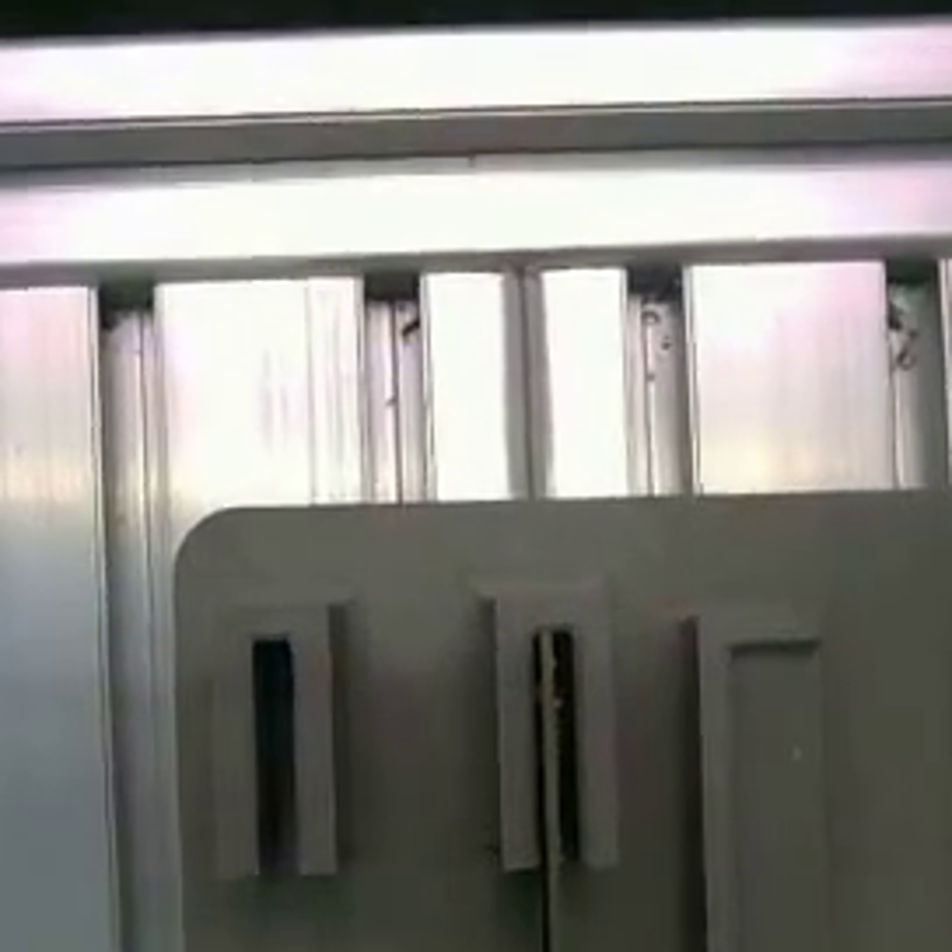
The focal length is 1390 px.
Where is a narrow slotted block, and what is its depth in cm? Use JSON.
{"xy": [761, 663], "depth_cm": 19.3}
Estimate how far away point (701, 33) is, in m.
0.211
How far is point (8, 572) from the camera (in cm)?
20.6
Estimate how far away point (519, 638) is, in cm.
18.1
